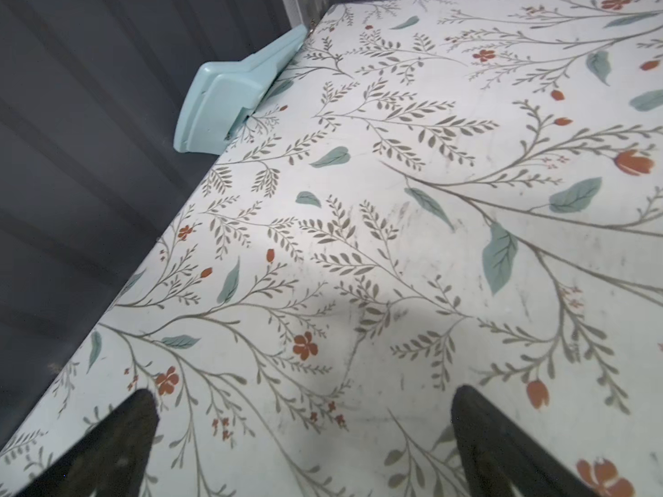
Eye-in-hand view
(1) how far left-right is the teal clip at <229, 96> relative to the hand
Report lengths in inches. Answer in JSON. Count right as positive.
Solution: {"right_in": -2.4}
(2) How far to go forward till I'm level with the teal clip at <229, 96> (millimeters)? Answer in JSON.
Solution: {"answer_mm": 220}
